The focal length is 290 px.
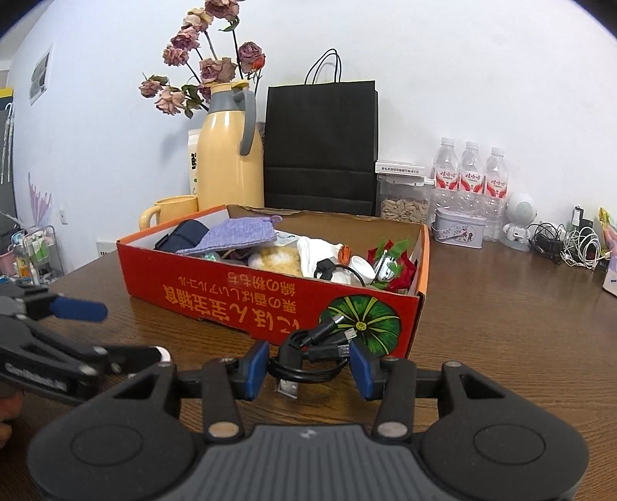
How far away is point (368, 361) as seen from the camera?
4.13 inches

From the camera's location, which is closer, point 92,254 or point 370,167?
point 370,167

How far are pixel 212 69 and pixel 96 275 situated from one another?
46.5 centimetres

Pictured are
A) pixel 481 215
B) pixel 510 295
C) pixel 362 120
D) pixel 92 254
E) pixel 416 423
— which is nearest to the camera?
pixel 416 423

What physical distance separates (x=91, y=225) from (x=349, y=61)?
1296mm

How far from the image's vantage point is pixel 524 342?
234 mm

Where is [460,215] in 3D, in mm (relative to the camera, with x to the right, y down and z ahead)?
(308, -129, 521)

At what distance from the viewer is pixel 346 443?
0.169 feet

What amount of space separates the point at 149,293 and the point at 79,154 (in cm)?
129.6

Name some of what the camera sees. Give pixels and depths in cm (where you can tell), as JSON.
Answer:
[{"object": "yellow mug", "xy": [170, 212], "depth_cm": 51.8}, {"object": "yellow thermos jug", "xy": [228, 153], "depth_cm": 48.6}, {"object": "black paper bag", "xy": [319, 146], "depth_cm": 57.3}, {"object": "small tin", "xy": [459, 229], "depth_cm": 52.2}, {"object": "coiled black USB cable", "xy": [312, 356]}]

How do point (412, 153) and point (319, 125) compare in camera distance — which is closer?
point (319, 125)

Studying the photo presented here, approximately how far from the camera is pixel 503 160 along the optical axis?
51.8cm

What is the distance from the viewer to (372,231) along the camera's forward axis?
1.303 ft

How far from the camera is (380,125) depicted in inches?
24.08

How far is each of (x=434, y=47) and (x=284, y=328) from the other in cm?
73.2

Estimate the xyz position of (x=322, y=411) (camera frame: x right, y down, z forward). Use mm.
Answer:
(9, 89, 178)

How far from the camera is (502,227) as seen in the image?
579 mm

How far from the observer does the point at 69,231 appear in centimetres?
116.2
